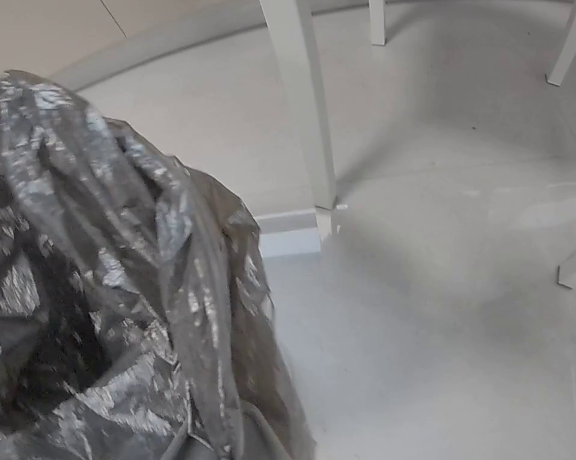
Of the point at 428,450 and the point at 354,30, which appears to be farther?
the point at 354,30

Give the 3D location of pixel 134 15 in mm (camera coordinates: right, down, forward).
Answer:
(-295, -453, 520)

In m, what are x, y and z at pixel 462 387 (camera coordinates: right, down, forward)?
(0.201, 0.170, 0.312)

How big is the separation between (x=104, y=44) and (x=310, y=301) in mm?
692

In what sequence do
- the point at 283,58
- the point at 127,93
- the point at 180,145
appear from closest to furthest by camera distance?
the point at 283,58 < the point at 180,145 < the point at 127,93

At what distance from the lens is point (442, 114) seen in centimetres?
45.9

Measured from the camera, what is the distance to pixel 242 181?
470mm

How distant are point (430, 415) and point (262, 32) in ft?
2.466

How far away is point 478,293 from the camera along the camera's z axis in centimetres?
35.1

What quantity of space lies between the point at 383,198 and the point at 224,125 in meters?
0.296

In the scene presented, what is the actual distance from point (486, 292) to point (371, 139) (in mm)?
260

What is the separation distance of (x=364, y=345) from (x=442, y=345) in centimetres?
9.0

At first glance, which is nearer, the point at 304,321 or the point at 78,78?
the point at 304,321

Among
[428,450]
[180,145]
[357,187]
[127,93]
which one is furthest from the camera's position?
[127,93]

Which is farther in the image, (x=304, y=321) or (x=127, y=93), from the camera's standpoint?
(x=127, y=93)

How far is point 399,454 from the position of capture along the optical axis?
0.960 ft

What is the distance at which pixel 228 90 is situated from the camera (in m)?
0.568

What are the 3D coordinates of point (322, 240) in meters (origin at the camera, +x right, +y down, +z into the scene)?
(0.045, 0.013, 0.411)

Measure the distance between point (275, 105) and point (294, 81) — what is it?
11.93 inches

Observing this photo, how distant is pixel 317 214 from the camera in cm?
42.8

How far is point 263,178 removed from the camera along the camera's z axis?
46.6cm

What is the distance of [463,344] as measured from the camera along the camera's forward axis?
1.085 feet

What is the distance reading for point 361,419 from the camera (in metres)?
0.315
